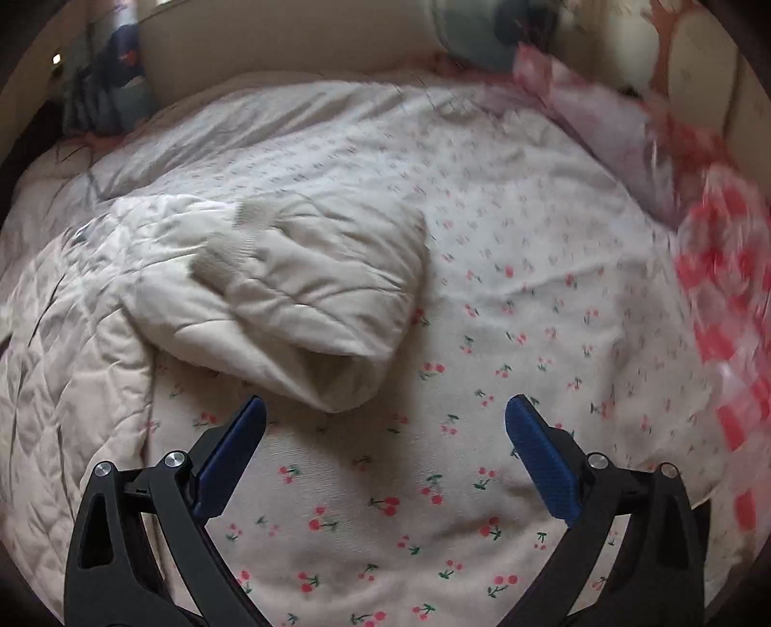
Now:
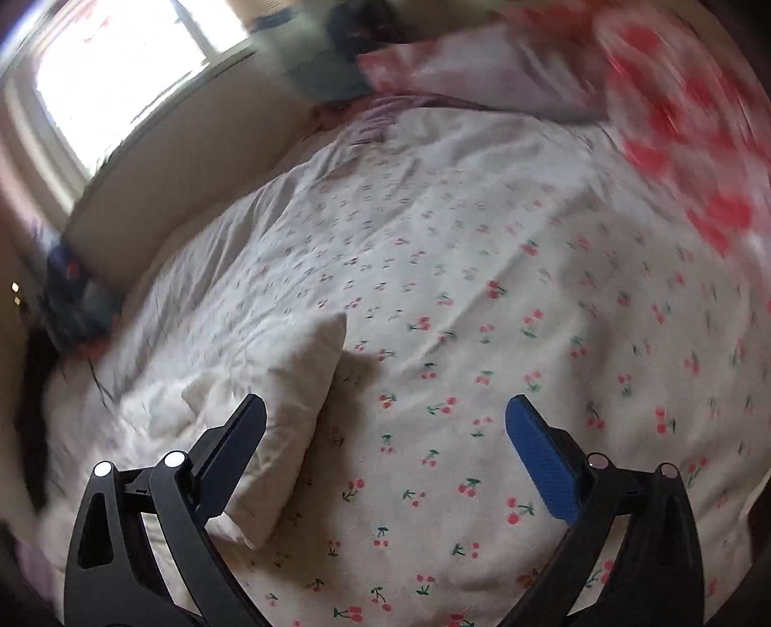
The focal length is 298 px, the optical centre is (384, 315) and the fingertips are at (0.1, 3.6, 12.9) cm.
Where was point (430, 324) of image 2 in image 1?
[514, 274]
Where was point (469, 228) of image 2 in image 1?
[554, 229]
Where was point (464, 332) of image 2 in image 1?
[542, 294]
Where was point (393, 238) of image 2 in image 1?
[489, 197]
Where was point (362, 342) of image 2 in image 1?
[450, 256]
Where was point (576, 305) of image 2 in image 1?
[620, 322]
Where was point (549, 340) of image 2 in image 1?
[599, 333]
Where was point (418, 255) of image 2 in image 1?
[509, 222]
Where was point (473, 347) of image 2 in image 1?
[546, 309]
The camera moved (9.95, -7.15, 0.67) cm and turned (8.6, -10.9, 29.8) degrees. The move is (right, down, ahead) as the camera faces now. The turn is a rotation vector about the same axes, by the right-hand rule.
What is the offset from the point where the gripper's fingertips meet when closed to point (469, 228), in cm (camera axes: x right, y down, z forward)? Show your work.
In image 1: (554, 229)
Lens distortion: too large to triangulate
Depth ≈ 24.7 cm
Right of the camera ≈ 7.4 cm
Down from the camera ≈ -7.7 cm
From the fingertips = (right, down, depth) − fingertips = (7.4, -7.7, 24.7) − (0.1, 3.6, 12.9) = (7.3, -11.3, 11.8) cm
Between the fingers? no
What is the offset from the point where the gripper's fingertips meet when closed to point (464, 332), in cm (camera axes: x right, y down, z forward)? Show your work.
In image 1: (542, 294)
Lens distortion: too large to triangulate
Depth ≈ 19.8 cm
Right of the camera = (x − centre x) × depth / focal length = (464 − 384) × 19.8 / 298 = 5.3 cm
Down from the camera = (y − centre y) × depth / focal length = (332 − 315) × 19.8 / 298 = 1.1 cm
From the fingertips = (right, down, depth) − fingertips = (5.3, 1.1, 19.8) − (0.1, 3.6, 12.9) = (5.2, -2.5, 6.9) cm
Between the fingers? no
